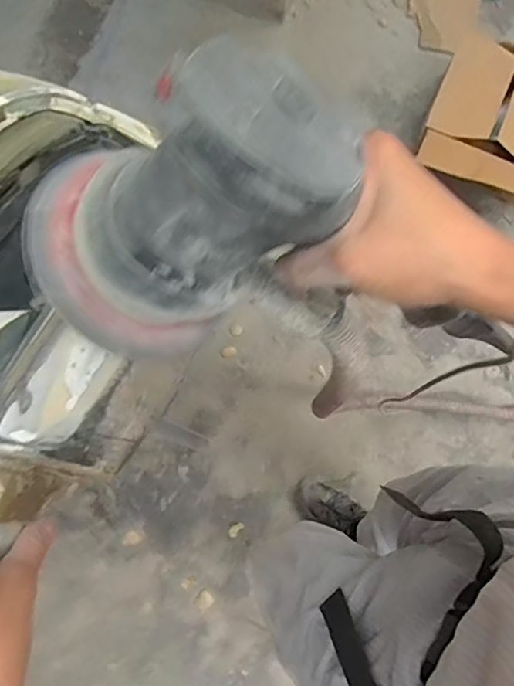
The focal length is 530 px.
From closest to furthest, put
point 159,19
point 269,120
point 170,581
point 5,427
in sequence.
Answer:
point 269,120
point 5,427
point 170,581
point 159,19

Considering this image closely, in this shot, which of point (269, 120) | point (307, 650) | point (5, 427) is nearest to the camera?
point (269, 120)

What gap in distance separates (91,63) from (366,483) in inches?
56.60

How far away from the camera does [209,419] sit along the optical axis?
1359mm

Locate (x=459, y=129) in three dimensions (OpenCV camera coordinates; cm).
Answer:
(58.0, -61.1, 152.6)

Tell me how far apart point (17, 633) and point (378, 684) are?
11.62 inches

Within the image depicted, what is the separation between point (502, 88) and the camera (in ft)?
4.71

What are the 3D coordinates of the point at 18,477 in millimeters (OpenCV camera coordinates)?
(-140, 79, 314)

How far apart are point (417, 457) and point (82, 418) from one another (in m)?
1.21

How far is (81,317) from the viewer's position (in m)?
0.33

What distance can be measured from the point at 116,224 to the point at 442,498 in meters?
0.51

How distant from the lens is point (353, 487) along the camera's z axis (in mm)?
1344

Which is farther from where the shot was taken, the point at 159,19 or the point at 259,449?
the point at 159,19

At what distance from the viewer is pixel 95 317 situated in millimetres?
329

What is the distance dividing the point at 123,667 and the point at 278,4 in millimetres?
1840

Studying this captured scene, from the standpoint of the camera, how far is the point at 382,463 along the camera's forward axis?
137.0cm

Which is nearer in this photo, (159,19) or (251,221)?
(251,221)

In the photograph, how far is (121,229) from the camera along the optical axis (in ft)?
0.97

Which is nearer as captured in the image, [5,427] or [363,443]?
[5,427]

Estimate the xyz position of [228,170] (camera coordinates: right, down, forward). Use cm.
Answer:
(-1.2, -7.2, 22.2)

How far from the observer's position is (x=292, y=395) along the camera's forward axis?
4.405ft

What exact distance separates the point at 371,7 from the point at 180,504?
5.215 feet

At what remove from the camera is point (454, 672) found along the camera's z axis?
0.34m
